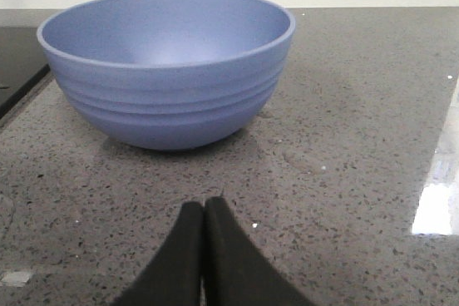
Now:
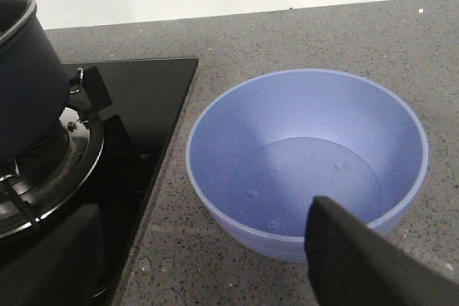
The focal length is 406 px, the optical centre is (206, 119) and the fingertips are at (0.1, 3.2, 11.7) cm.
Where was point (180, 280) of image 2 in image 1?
[13, 185]
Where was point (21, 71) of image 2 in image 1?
out of view
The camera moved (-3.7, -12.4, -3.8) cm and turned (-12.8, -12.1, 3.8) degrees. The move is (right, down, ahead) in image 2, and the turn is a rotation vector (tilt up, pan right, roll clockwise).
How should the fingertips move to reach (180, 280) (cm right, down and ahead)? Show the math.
Match in image 1: (13, 185)
Lens distortion: small
Corrected for the turn = (13, 185) rotated by (12.8, 12.1, -3.8) degrees = (113, 101)
Disparity in y = 101 - 280 = -179 px
Pixels from centre = 101 - 119 = -18 px
Depth = (focal length · move down - pixels from centre · move ahead) / disparity = (406 · (-12.4) - (-18) · (-3.8)) / (-179) = (-5034.4 - 68.4) / (-179) = -5102.8 / (-179) = 28.5 cm
Right of the camera = (x - centre x) · depth / focal length = (180 - 206) · 28.5 / 406 = -1.8 cm
Down from the camera = (y - centre y) · depth / focal length = (280 - 119) · 28.5 / 406 = 11.3 cm
Offset = (right, down, depth) - fingertips = (-1.8, 11.3, 28.5) - (0.1, 3.2, 11.7) = (-1.9, 8.1, 16.8) cm
Between the fingers? no
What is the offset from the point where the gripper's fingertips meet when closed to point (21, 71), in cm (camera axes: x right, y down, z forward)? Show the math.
Match in image 1: out of view, so can't triangulate
Depth by eye ≈ 29.5 cm
Right of the camera = (x - centre x) · depth / focal length = (21 - 206) · 29.5 / 406 = -13.4 cm
Down from the camera = (y - centre y) · depth / focal length = (71 - 119) · 29.5 / 406 = -3.5 cm
Offset = (right, down, depth) - fingertips = (-13.4, -3.5, 29.5) - (0.1, 3.2, 11.7) = (-13.5, -6.7, 17.8) cm
Between the fingers? no
